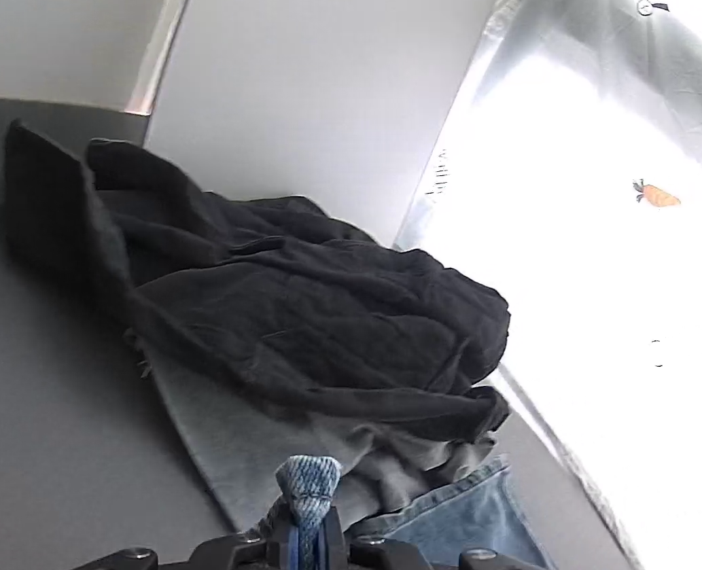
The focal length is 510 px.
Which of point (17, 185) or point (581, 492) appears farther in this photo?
point (581, 492)

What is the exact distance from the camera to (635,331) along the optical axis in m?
0.536

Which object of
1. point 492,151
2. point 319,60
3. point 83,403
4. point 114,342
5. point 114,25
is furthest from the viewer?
point 492,151

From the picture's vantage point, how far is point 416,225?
2.506 ft

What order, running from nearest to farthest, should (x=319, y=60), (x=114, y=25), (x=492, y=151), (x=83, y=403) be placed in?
(x=83, y=403), (x=114, y=25), (x=319, y=60), (x=492, y=151)

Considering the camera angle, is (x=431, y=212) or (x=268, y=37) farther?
(x=431, y=212)

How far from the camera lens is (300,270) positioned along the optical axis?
394mm

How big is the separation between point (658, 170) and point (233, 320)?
1.667ft

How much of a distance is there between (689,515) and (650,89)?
0.510m

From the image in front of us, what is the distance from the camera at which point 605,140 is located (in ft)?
1.856

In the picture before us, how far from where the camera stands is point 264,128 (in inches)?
20.83

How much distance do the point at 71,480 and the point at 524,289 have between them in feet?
1.861

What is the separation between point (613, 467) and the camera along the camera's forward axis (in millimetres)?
541

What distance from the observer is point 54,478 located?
26.8cm

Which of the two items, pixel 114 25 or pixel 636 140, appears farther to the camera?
pixel 636 140

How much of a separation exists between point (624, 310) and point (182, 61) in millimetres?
545

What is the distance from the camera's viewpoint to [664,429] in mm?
500

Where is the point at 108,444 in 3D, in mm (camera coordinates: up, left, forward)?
(-104, 166, 308)

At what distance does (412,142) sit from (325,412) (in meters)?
0.452

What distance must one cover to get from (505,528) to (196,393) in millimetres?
314

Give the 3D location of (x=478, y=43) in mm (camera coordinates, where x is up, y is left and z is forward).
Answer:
(344, -178, 641)

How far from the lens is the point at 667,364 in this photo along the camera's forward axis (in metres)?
0.504

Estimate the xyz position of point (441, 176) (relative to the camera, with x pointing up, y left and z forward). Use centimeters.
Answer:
(16.2, -13.2, 73.1)
